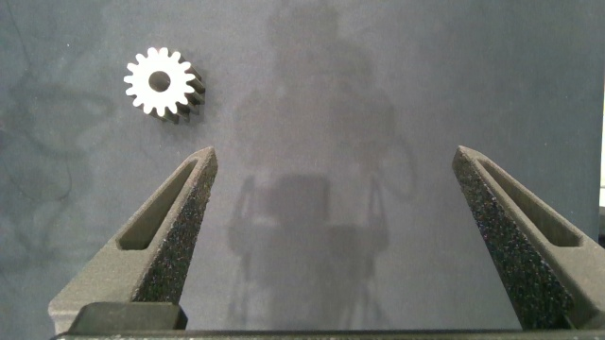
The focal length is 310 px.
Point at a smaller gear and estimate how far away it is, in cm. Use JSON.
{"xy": [166, 91], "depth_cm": 22.4}
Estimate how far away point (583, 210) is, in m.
0.274
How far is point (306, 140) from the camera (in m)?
0.260
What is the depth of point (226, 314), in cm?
25.0
